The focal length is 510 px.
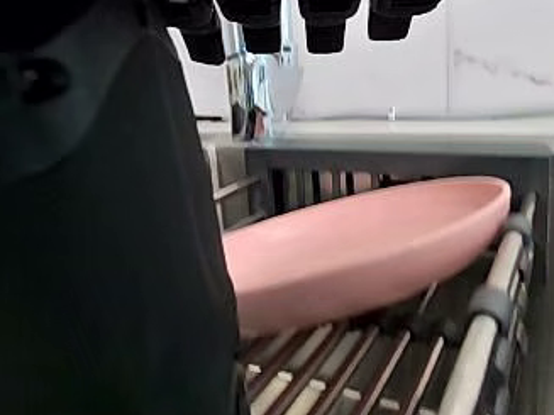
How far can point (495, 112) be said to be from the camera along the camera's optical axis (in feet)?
1.465

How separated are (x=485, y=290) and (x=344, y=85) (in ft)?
1.168

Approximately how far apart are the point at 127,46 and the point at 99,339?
34mm

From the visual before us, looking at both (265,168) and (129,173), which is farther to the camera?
(265,168)

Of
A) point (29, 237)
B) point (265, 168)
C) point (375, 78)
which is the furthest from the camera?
point (375, 78)

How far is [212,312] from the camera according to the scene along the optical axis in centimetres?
7.3

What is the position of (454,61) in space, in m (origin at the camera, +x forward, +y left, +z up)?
(0.450, -0.163, 0.133)

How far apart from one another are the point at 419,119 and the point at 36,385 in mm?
463

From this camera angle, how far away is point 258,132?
1.414 ft

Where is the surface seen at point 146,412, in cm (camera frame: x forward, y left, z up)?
(6.7, 1.6, -2.5)

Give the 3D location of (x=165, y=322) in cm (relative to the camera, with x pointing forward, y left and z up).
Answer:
(6.6, 1.4, -1.4)

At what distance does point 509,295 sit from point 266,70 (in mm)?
287

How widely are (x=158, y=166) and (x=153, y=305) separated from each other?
0.017 m

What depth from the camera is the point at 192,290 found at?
0.225 ft

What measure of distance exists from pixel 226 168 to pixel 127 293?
366 millimetres

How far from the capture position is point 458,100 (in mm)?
459

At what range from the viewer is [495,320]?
169mm

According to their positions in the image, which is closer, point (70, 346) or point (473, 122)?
point (70, 346)

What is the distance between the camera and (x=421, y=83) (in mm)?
470

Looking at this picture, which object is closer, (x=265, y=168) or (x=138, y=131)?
(x=138, y=131)

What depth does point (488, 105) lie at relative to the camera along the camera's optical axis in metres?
0.448

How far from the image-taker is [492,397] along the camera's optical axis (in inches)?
6.00

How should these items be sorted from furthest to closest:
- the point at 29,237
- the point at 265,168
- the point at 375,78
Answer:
the point at 375,78, the point at 265,168, the point at 29,237
